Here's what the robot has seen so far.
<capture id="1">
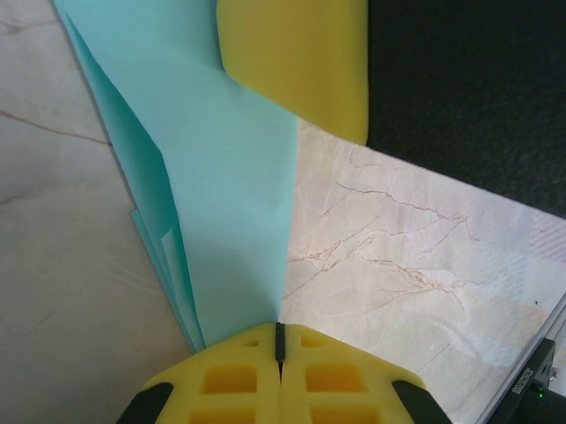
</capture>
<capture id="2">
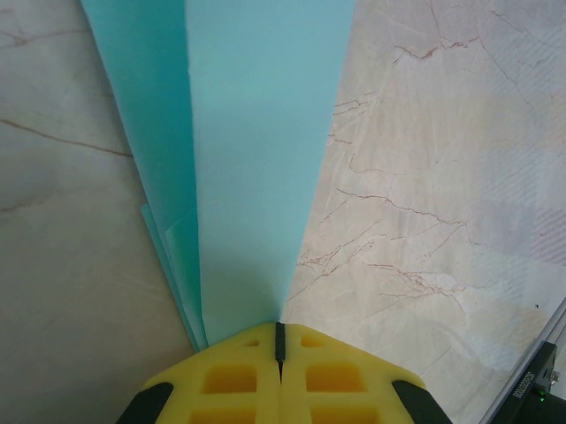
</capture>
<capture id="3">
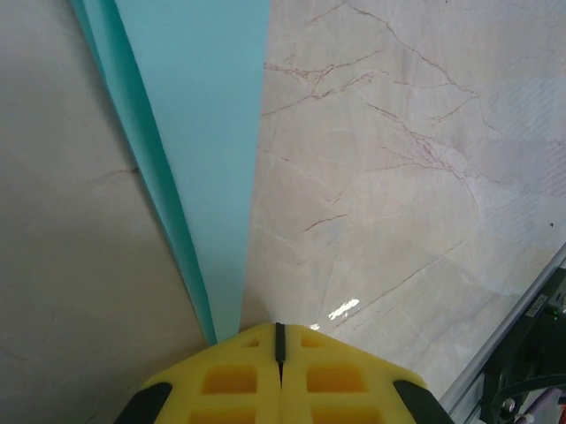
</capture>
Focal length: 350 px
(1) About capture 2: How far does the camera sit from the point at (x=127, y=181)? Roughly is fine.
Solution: Approx. 6 cm
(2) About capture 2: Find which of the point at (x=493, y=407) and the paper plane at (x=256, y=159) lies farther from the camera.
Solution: The point at (x=493, y=407)
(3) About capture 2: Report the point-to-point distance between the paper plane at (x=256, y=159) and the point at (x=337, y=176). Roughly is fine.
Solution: Approx. 3 cm
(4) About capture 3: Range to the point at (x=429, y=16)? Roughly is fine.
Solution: Approx. 12 cm
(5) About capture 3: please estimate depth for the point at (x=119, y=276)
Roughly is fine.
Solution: Approx. 6 cm
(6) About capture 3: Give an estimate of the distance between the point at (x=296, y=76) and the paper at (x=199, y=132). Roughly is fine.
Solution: Approx. 3 cm
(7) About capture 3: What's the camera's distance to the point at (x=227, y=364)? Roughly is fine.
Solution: Approx. 7 cm
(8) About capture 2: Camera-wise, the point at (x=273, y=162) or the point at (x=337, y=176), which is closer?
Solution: The point at (x=273, y=162)
